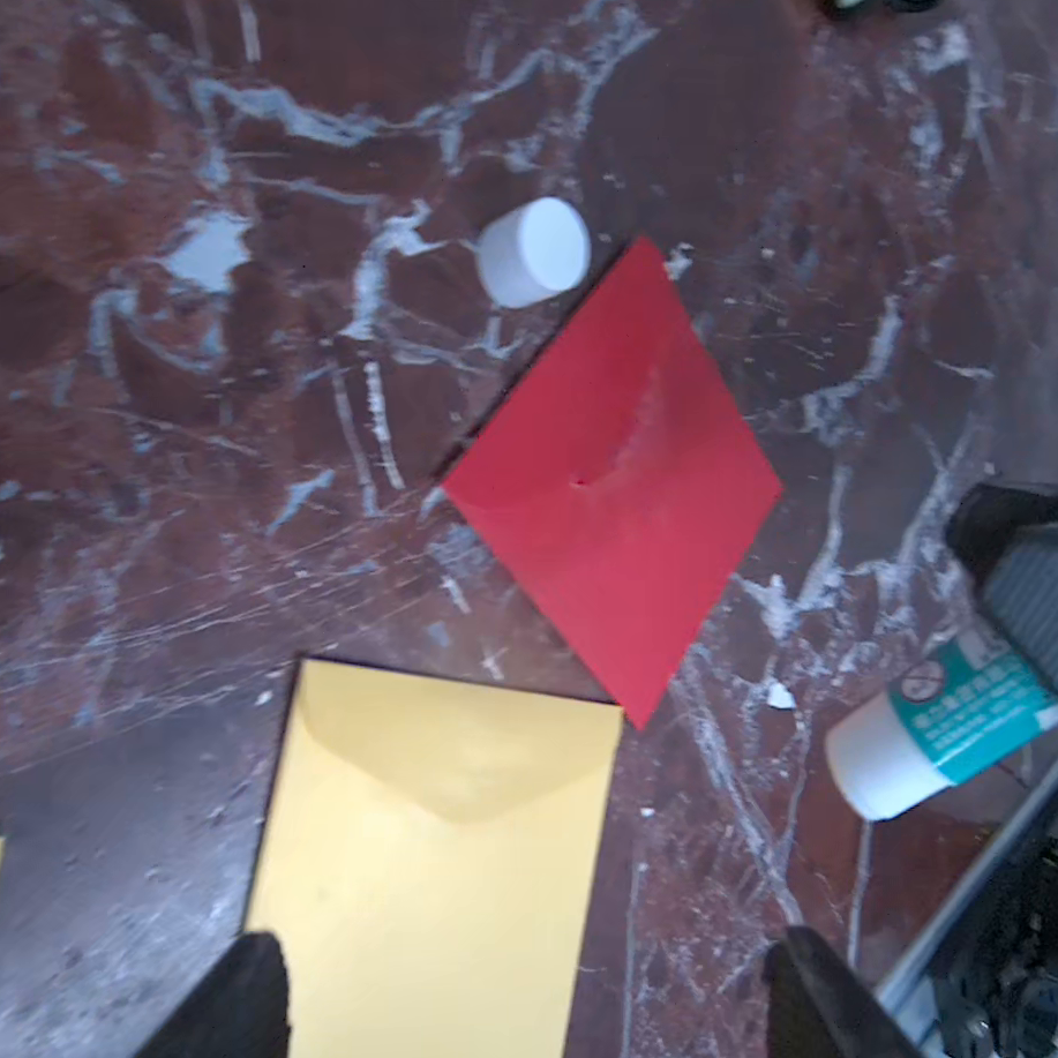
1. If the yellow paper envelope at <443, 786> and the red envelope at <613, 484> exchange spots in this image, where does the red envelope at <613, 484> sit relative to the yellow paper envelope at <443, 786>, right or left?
left
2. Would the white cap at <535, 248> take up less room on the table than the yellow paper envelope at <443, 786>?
yes
